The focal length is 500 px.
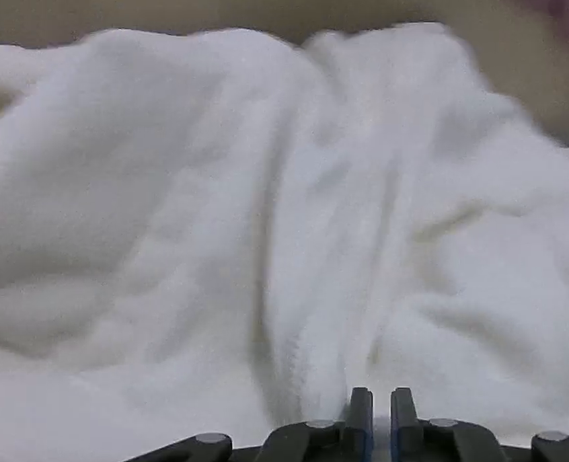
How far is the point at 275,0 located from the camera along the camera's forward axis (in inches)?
15.09

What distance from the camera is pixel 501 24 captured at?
39.2cm

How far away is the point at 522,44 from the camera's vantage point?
40.6 cm

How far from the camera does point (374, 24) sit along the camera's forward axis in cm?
40.2

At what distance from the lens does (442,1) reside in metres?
0.381

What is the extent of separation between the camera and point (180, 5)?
378 mm
